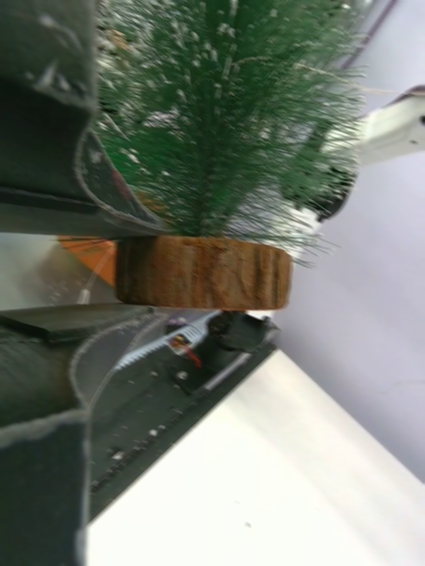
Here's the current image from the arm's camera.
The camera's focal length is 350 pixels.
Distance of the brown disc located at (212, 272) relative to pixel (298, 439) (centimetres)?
About 61.2 centimeters apart.
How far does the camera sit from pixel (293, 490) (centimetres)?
Its depth is about 53.8 centimeters.
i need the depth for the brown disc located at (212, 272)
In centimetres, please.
Close to 12.3 centimeters.
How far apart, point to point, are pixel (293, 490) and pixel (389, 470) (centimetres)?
Straight line: 28.7 centimeters.
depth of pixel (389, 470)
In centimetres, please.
It's roughly 69.6 centimeters from the lens.
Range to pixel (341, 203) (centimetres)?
56.0 centimeters from the camera.
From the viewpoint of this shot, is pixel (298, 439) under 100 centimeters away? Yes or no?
yes
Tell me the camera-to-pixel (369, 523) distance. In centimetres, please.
The depth is 56.5 centimeters.
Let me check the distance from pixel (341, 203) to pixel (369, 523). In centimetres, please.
approx 52.9 centimeters
